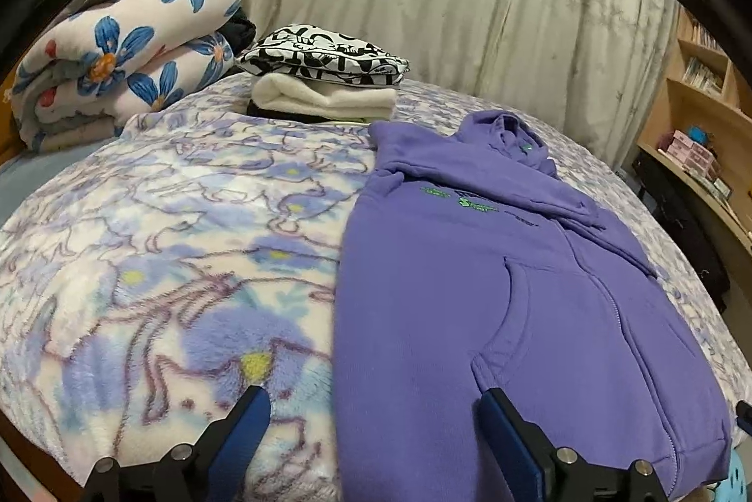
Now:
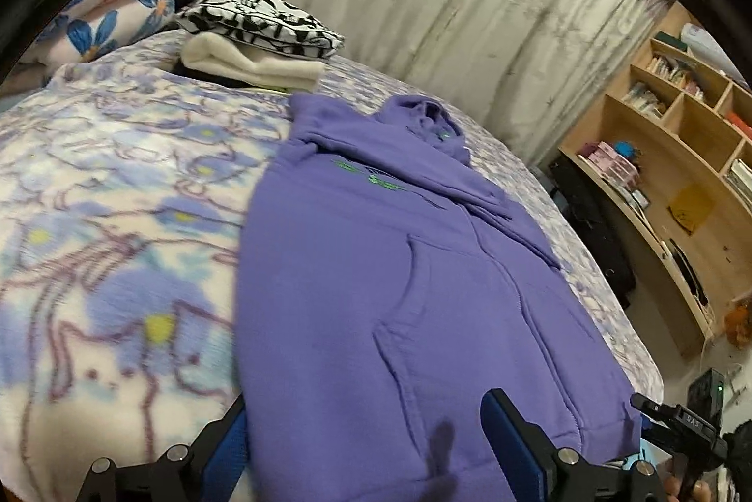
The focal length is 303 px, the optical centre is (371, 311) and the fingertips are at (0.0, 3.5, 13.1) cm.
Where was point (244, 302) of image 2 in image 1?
[340, 336]
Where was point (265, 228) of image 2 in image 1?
[360, 262]
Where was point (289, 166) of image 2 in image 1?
[379, 197]
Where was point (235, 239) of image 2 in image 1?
[331, 274]
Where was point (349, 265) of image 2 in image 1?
[446, 295]
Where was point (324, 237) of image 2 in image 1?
[419, 268]
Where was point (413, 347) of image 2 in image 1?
[510, 377]
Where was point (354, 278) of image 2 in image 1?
[451, 308]
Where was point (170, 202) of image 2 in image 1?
[263, 241]
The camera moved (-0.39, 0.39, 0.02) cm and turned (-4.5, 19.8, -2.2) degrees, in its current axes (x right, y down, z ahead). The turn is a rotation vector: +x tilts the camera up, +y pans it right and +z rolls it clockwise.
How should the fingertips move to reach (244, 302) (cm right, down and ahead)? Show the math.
In image 1: (340, 336)
Lens distortion: too large to triangulate
Estimated depth ≈ 12.2 cm
Right of the camera ≈ -5.5 cm
Down from the camera ≈ -0.4 cm
From the fingertips = (right, down, depth) − fingertips = (-5.5, -0.4, 12.2) − (0.0, 3.5, 13.1) = (-5.5, -3.9, -0.9) cm
Would the fingertips close on that exact spot? no
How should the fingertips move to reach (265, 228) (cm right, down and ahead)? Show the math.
In image 1: (360, 262)
Lens distortion: too large to triangulate
Estimated depth ≈ 16.3 cm
Right of the camera ≈ -6.1 cm
Down from the camera ≈ -4.8 cm
From the fingertips = (right, down, depth) − fingertips = (-6.1, -4.8, 16.3) − (0.0, 3.5, 13.1) = (-6.1, -8.3, 3.2) cm
Would the fingertips close on that exact spot? no
